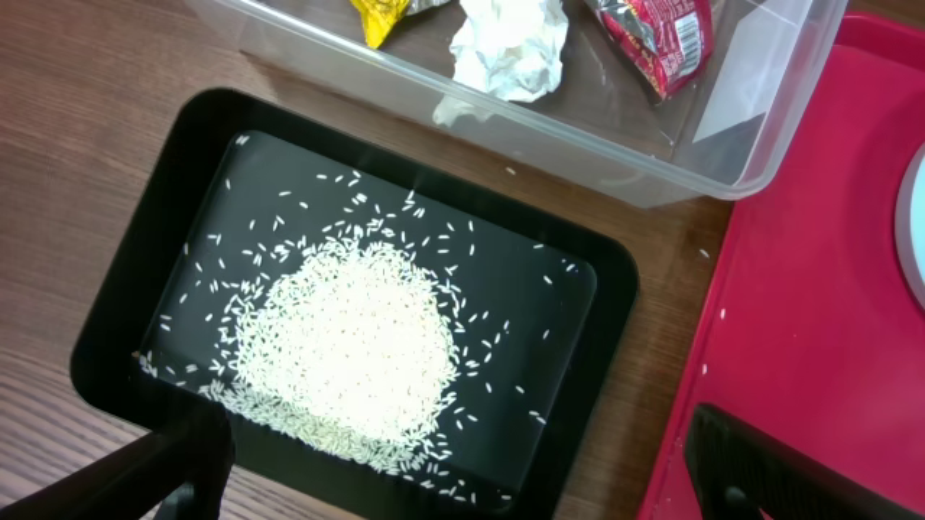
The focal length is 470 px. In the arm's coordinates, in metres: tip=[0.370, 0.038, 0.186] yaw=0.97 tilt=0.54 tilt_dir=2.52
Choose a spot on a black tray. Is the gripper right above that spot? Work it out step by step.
Black tray: at (512, 457)
Where the gripper would land: (456, 343)
Gap right in the picture ≈ 0.035 m
Gap up in the picture ≈ -0.068 m
Picture right, in the arm's axes = (cos(yaw), sin(yaw)) = (cos(0.97), sin(0.97)) = (0.565, 0.825)
Picture up, in the arm's axes = (-sin(yaw), cos(yaw)) = (-0.825, 0.565)
Move = gap right × picture right + gap up × picture up = 0.035 × (0.565, 0.825) + (-0.068) × (-0.825, 0.565) = (0.076, -0.010) m
New position = tip + move = (0.370, 0.038) + (0.076, -0.010) = (0.446, 0.028) m
Length of the move = √(0.076² + (-0.010)²) = 0.077 m
Lined up (within 0.02 m)? 0.077 ≥ 0.02, so no
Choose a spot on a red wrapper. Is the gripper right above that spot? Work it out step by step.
Red wrapper: at (659, 29)
Where the gripper would land: (456, 343)
Gap right in the picture ≈ 0.108 m
Gap up in the picture ≈ 0.173 m
Picture right, in the arm's axes = (cos(yaw), sin(yaw)) = (cos(0.97), sin(0.97)) = (0.565, 0.825)
Picture up, in the arm's axes = (-sin(yaw), cos(yaw)) = (-0.825, 0.565)
Move = gap right × picture right + gap up × picture up = 0.108 × (0.565, 0.825) + 0.173 × (-0.825, 0.565) = (-0.082, 0.187) m
New position = tip + move = (0.370, 0.038) + (-0.082, 0.187) = (0.288, 0.225) m
Length of the move = √((-0.082)² + 0.187²) = 0.204 m
Lined up (within 0.02 m)? 0.204 ≥ 0.02, so no
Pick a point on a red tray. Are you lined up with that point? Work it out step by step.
Red tray: at (807, 358)
Where the gripper would land: (456, 343)
Gap right in the picture ≈ 0.220 m
Gap up in the picture ≈ -0.009 m
Picture right, in the arm's axes = (cos(yaw), sin(yaw)) = (cos(0.97), sin(0.97)) = (0.565, 0.825)
Picture up, in the arm's axes = (-sin(yaw), cos(yaw)) = (-0.825, 0.565)
Move = gap right × picture right + gap up × picture up = 0.220 × (0.565, 0.825) + (-0.009) × (-0.825, 0.565) = (0.132, 0.176) m
New position = tip + move = (0.370, 0.038) + (0.132, 0.176) = (0.502, 0.214) m
Length of the move = √(0.132² + 0.176²) = 0.220 m
Lined up (within 0.02 m)? 0.220 ≥ 0.02, so no
